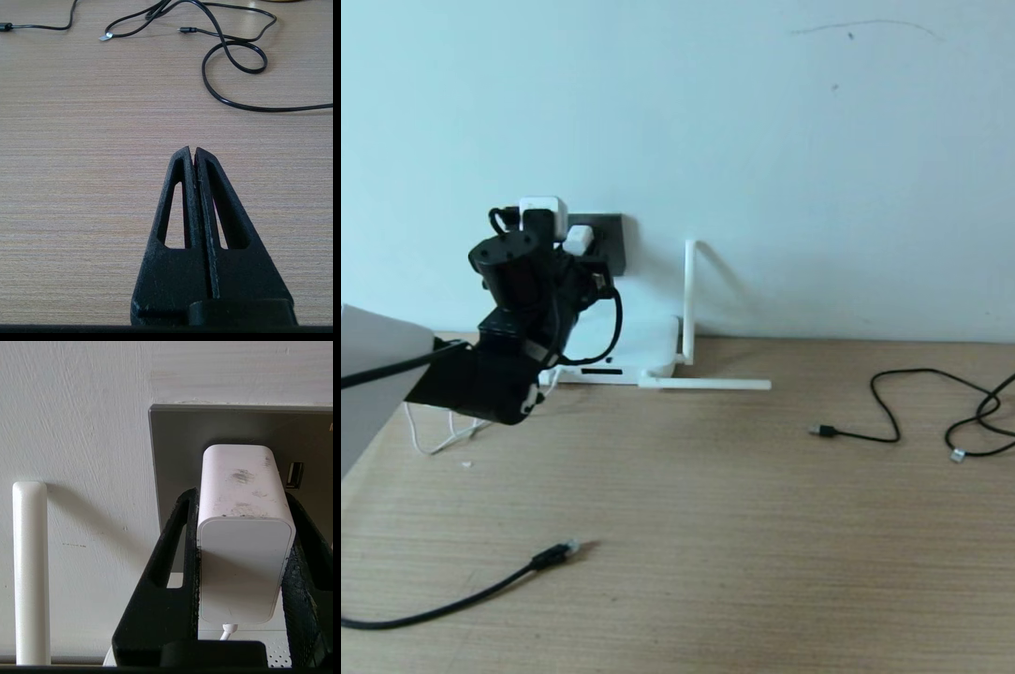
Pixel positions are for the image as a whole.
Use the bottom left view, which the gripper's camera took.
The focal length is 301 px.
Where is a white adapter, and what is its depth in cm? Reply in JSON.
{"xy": [243, 525], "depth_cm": 9.2}
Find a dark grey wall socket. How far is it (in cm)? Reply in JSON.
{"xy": [191, 438], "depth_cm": 12.0}
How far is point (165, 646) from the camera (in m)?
0.07
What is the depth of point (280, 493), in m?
0.10
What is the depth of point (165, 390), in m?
0.12
